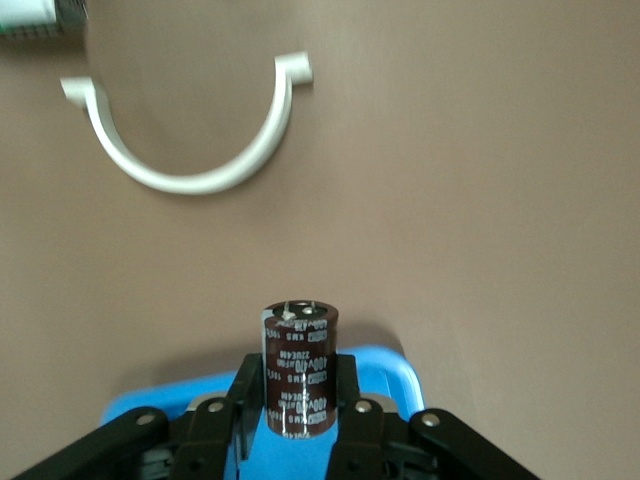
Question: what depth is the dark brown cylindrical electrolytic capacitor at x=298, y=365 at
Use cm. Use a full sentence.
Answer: In camera coordinates, the dark brown cylindrical electrolytic capacitor at x=298, y=365 has a depth of 13.6 cm.

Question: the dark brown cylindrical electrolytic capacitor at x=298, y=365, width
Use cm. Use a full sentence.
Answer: The breadth of the dark brown cylindrical electrolytic capacitor at x=298, y=365 is about 2.6 cm.

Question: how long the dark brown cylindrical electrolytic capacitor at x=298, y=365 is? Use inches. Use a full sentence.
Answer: The object referred to as the dark brown cylindrical electrolytic capacitor at x=298, y=365 is roughly 1.9 in long.

